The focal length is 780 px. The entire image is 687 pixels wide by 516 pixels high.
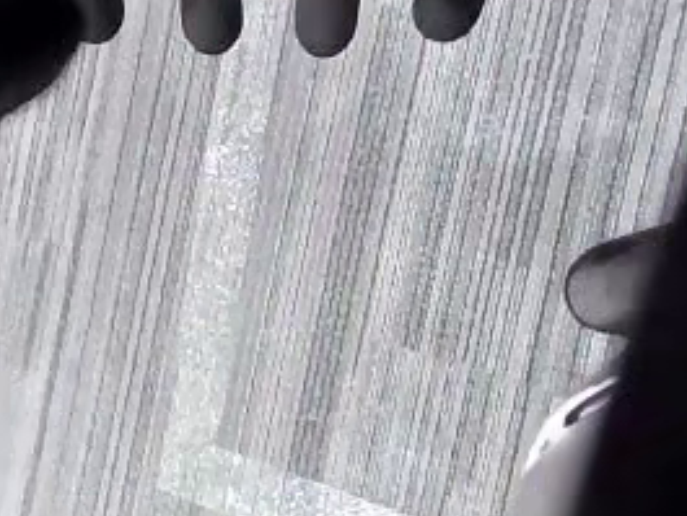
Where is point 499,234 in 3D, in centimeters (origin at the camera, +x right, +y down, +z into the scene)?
(11.2, -1.9, 61.0)

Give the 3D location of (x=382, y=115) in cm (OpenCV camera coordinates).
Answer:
(3.1, -11.3, 62.3)

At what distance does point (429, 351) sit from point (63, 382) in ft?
1.10

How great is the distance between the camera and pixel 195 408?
68.2 centimetres

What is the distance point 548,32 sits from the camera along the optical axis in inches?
23.24

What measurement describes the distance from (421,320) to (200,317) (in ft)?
0.61

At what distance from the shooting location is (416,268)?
62.6cm

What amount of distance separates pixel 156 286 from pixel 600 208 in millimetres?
358

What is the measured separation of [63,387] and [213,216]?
0.727 feet

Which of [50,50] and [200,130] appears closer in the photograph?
[50,50]

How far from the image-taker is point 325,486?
0.66 metres

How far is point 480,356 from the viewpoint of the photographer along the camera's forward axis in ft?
2.03

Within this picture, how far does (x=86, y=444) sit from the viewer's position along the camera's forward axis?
714 millimetres

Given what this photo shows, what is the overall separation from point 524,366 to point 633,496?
479mm

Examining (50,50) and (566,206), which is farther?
(566,206)

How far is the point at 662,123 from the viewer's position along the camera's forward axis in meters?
0.58

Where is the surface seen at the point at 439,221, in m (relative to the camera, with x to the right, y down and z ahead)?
(0.071, -0.029, 0.619)

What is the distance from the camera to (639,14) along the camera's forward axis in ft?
1.89

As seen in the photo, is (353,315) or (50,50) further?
(353,315)

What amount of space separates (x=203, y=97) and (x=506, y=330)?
1.002ft

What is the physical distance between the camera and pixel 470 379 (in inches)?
24.51
